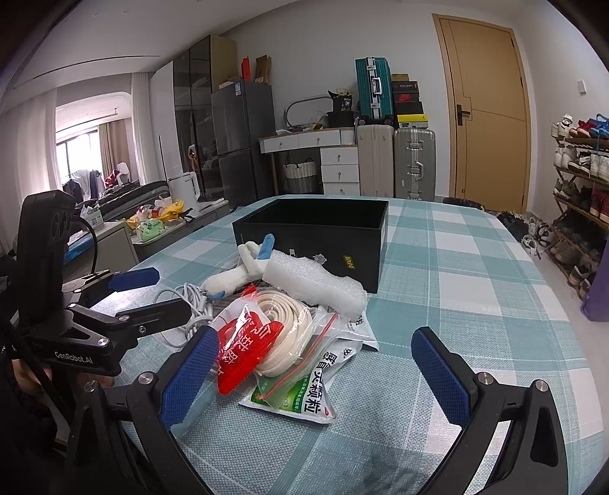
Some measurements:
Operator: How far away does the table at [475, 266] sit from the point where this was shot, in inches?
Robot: Depth: 11.5 inches.
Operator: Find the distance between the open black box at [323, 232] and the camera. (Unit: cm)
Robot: About 23.4 centimetres from the camera.
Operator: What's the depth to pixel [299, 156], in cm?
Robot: 228.4 centimetres.
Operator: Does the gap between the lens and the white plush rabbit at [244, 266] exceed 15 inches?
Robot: No.
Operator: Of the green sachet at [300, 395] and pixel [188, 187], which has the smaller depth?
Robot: That would be the green sachet at [300, 395].
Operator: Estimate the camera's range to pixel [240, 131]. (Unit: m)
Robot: Approximately 2.187 metres.
